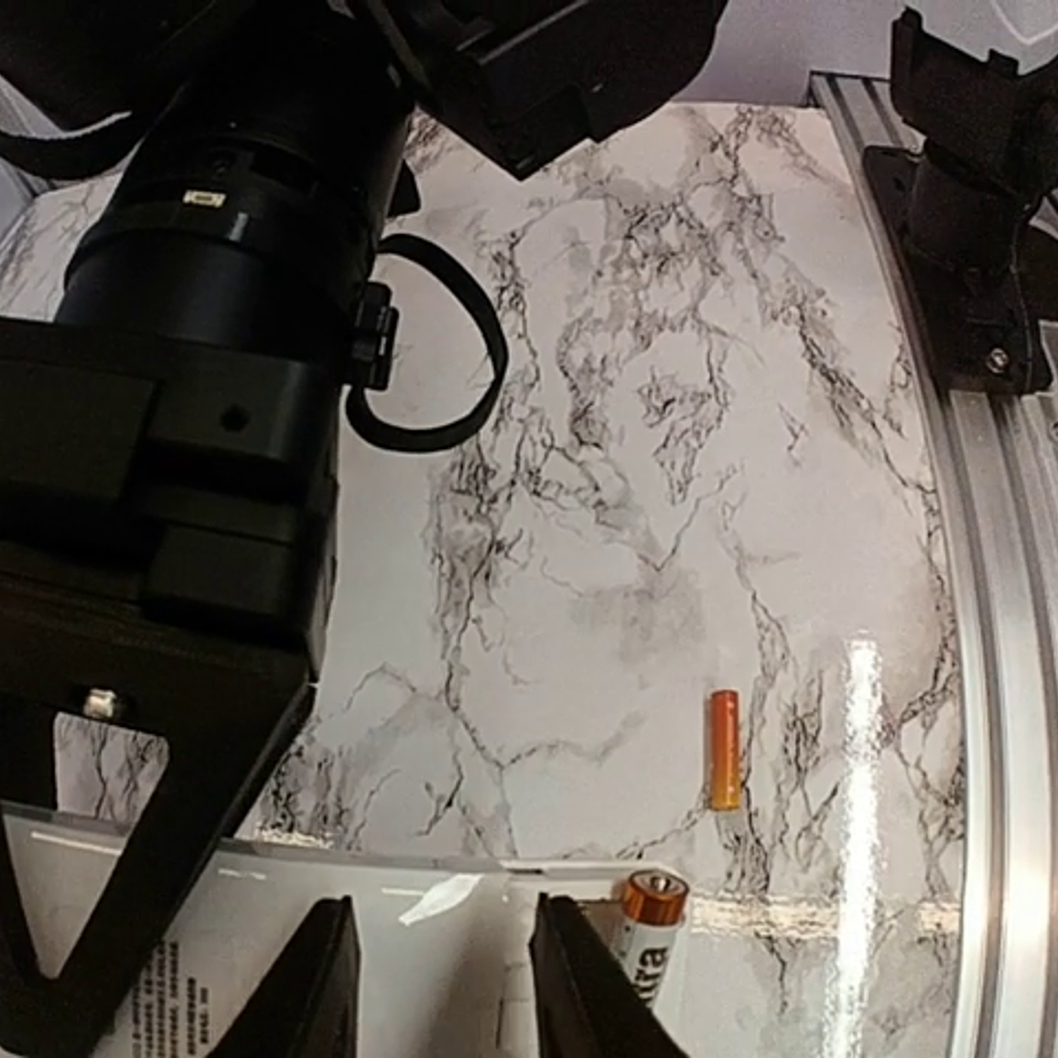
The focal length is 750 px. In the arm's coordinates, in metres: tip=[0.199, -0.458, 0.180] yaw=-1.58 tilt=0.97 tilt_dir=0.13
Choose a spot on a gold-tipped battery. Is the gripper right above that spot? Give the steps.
Gold-tipped battery: at (646, 913)
Going straight down, the gripper lands at: (462, 932)
Gap right in the picture ≈ 0.028 m
Gap up in the picture ≈ 0.001 m
Picture right, in the arm's axes = (cos(yaw), sin(yaw)) = (cos(-1.58), sin(-1.58)) = (-0.009, -1.000)
Picture up, in the arm's axes = (-sin(yaw), cos(yaw)) = (1.000, -0.009)
Move = gap right × picture right + gap up × picture up = 0.028 × (-0.009, -1.000) + 0.001 × (1.000, -0.009) = (0.001, -0.028) m
New position = tip + move = (0.199, -0.458) + (0.001, -0.028) = (0.200, -0.486) m
Distance to move = √(0.001² + (-0.028)²) = 0.028 m
Lined up (within 0.02 m)? 0.028 ≥ 0.02, so no
